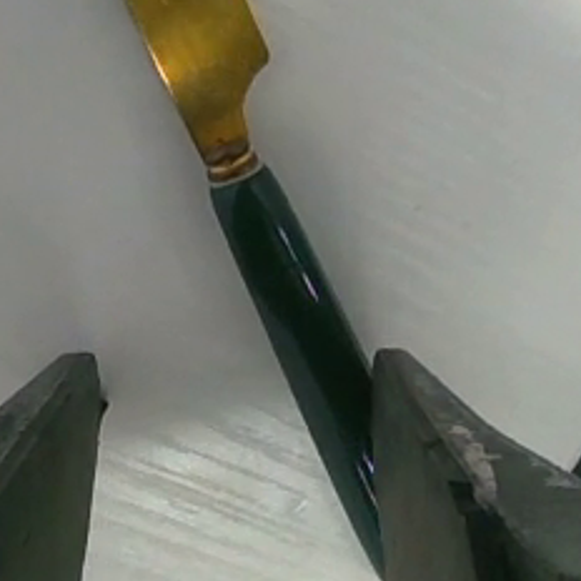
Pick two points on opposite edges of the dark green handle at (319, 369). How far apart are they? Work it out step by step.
Physical size ≈ 1.2 cm
Edges: (288, 383), (362, 351)
Size in pixels = √((362 − 288)² + (383 − 351)²) = 81 px
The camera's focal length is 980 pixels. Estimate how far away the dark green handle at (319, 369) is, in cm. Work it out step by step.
Distance = focal length × physical size / size in pixels = 980 × 1.2 / 81 = 14.5 cm
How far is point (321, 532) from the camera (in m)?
0.16
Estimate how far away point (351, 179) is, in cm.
14.7
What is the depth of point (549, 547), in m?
0.08
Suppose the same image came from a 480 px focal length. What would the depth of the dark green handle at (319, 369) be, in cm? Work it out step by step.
Distance = focal length × physical size / size in pixels = 480 × 1.2 / 81 = 7.1 cm
